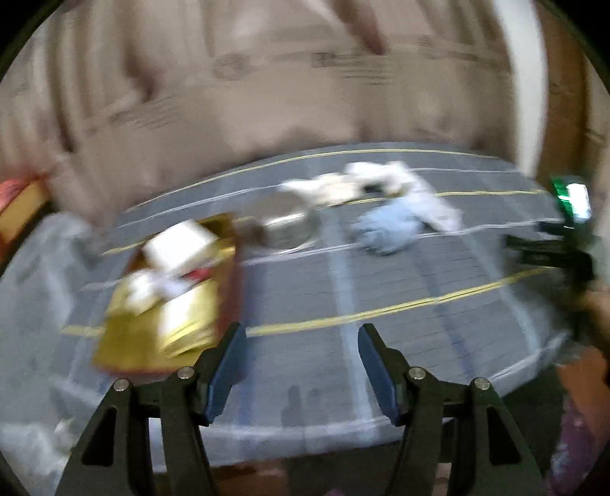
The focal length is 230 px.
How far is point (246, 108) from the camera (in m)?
0.47
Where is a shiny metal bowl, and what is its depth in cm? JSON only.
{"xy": [284, 224], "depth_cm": 32.4}
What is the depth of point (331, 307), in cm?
24.8
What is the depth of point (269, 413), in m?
0.18
